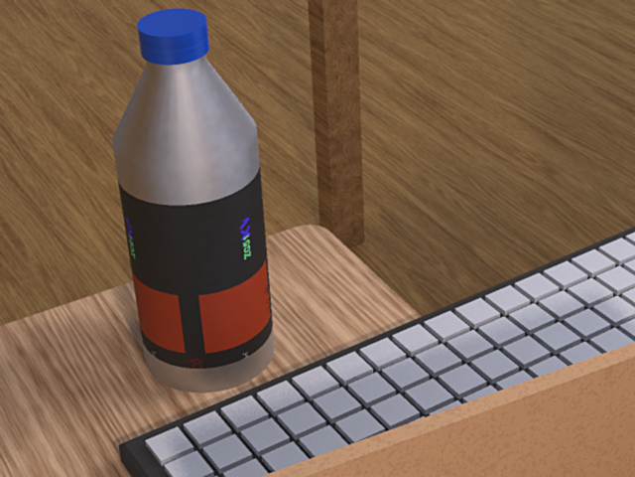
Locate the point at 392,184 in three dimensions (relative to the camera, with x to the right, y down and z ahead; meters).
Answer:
(0.135, -0.098, 2.321)

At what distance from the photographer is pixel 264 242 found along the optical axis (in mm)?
609

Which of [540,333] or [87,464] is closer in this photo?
[87,464]

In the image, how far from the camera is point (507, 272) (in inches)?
81.59

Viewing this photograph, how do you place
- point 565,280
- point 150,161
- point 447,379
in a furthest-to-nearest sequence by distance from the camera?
point 565,280
point 447,379
point 150,161

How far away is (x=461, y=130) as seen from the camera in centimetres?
247.8

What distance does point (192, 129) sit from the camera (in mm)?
555

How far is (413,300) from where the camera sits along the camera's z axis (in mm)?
2021

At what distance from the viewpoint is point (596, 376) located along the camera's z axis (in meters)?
0.439

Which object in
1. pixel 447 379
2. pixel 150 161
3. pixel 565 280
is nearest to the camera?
pixel 150 161

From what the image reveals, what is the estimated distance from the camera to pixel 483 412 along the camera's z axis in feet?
1.386

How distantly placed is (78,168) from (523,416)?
2.066m

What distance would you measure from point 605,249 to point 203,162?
0.787 feet

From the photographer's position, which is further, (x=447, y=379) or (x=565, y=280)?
(x=565, y=280)

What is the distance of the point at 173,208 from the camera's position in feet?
1.859

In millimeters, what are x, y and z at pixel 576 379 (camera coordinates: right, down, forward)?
(88, 47, 435)

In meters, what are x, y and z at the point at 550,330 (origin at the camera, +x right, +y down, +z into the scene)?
(0.113, 0.045, 0.625)

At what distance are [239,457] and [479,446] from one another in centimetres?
15.9

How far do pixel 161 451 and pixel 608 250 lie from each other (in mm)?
265

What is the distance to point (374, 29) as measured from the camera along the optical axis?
2893 mm

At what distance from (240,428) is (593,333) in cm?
17.9
